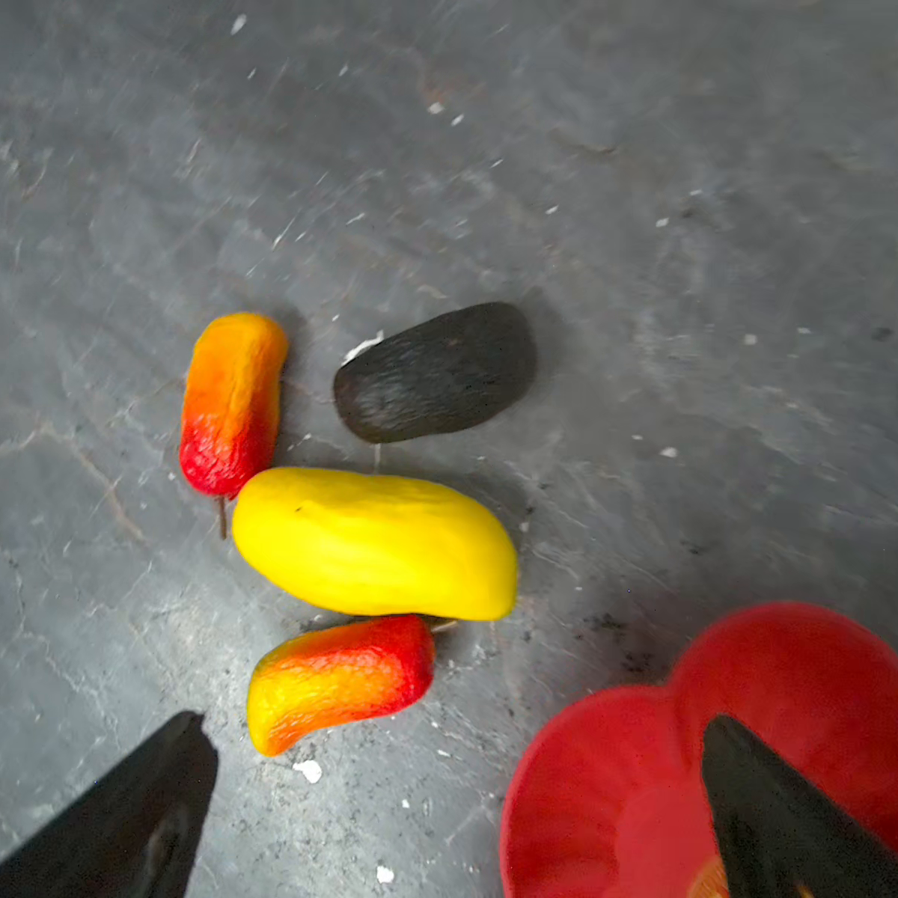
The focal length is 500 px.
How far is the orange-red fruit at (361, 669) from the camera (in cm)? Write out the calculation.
Actual size ≈ 7.9 cm
Opposite edges: (247, 710), (433, 644)
Apparent size = √((433 - 247)² + (710 - 644)²) = 197 px
Distance = focal length · actual size / apparent size = 500 · 7.9 / 197 = 20.1 cm
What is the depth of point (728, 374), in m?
0.25
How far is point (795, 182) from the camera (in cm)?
26.5
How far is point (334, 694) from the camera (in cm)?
20.3
